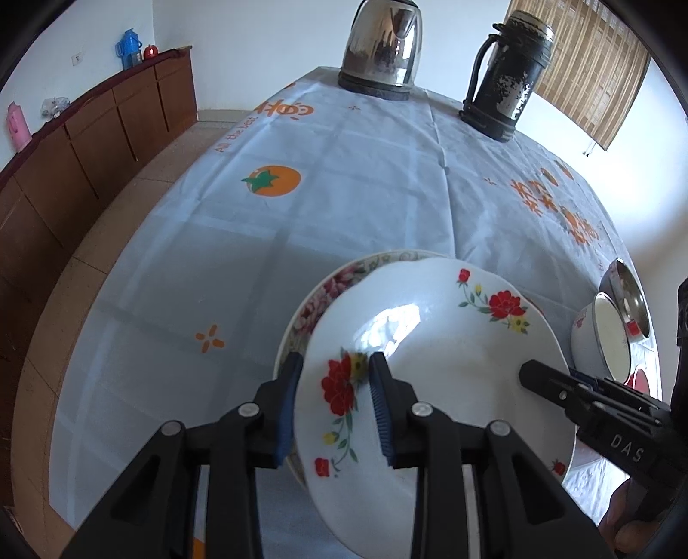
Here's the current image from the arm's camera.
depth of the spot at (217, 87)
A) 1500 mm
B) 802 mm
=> A) 1500 mm
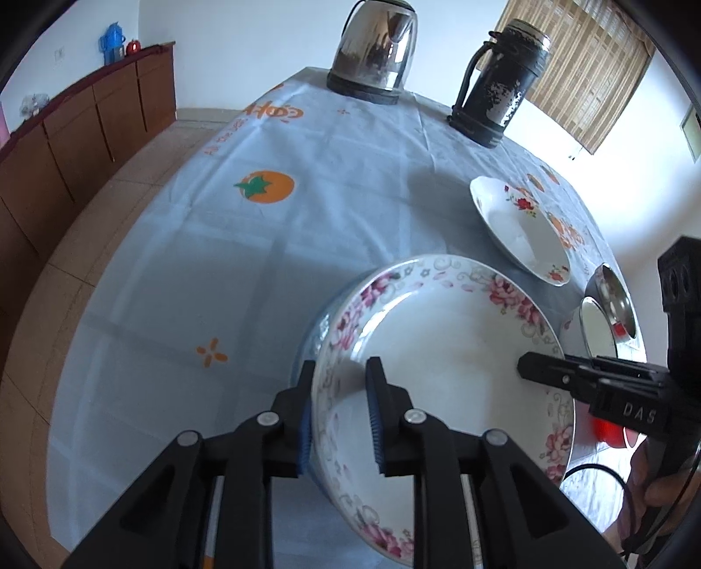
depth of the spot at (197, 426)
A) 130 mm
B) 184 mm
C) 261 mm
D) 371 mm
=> A) 130 mm
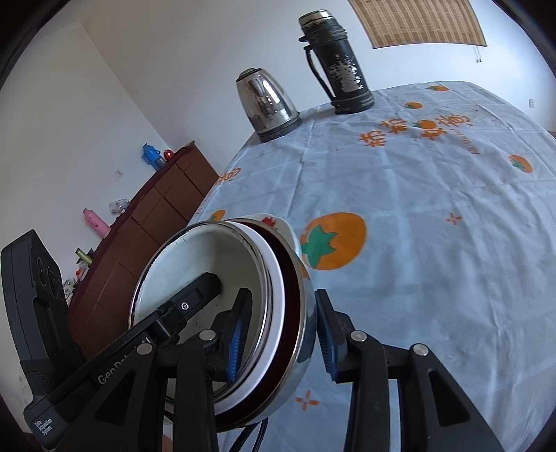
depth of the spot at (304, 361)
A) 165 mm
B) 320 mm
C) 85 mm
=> C) 85 mm
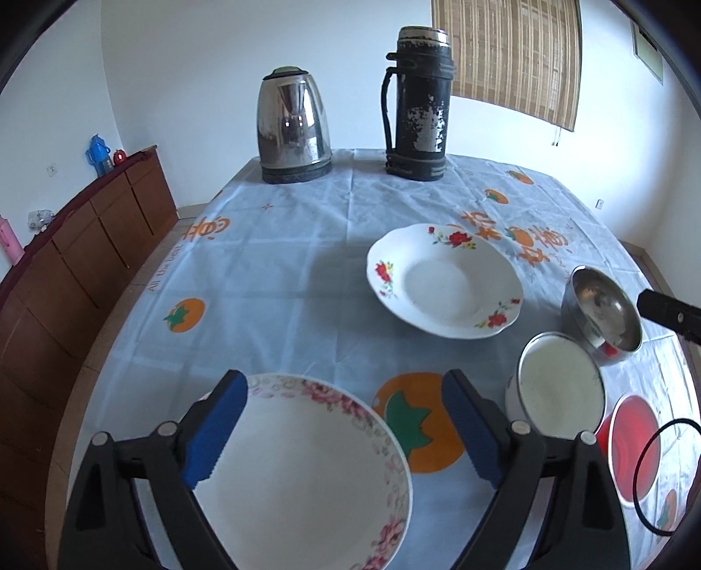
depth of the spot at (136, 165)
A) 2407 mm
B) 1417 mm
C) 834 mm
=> B) 1417 mm
